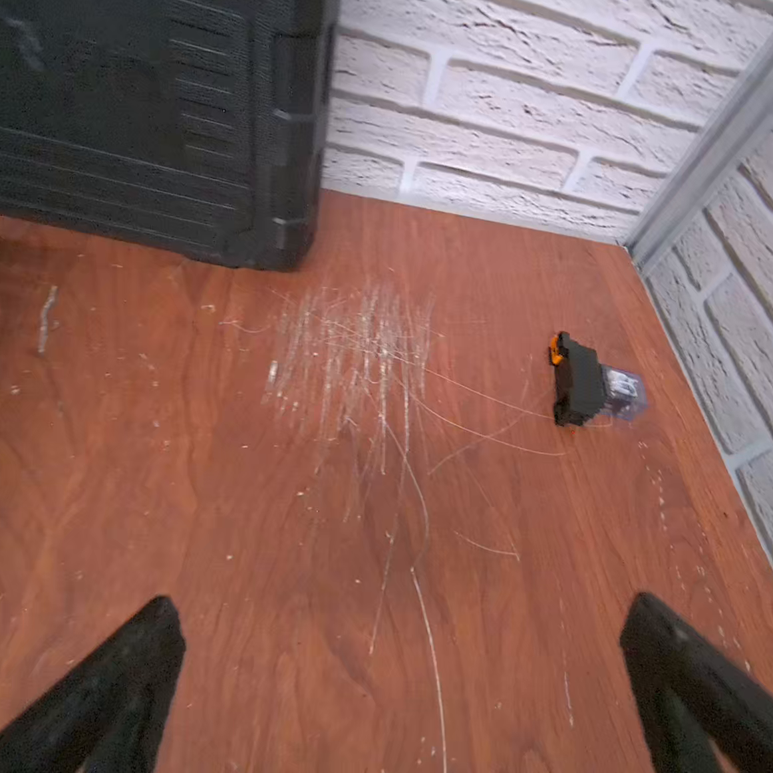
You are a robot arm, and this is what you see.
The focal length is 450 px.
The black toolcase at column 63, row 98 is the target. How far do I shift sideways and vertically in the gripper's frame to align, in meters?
0.189 meters left, then 0.102 meters up.
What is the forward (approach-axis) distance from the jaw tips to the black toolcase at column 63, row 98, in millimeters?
213 millimeters.
